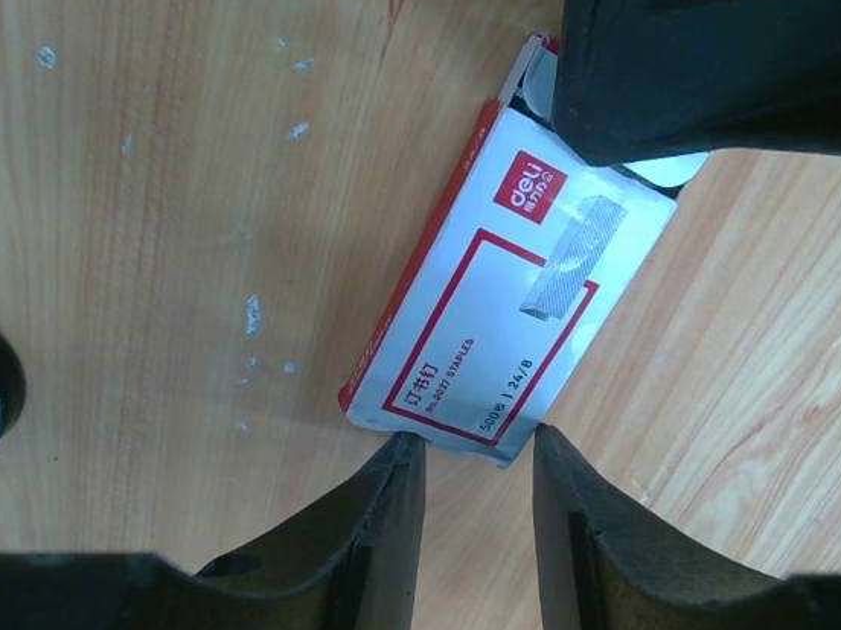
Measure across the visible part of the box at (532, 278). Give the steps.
Real span ≈ 3.9 cm
Edges: (429, 217), (602, 320)
Span in pixels = √((602 - 429)² + (320 - 217)²) = 201 px
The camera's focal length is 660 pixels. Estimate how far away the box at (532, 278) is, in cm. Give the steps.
Depth = focal length × real span / span in pixels = 660 × 3.9 / 201 = 12.8 cm
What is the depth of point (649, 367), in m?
0.153
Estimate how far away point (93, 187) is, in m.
0.115
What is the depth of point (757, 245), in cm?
14.2
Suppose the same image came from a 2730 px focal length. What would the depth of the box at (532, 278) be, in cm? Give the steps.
Depth = focal length × real span / span in pixels = 2730 × 3.9 / 201 = 53.0 cm
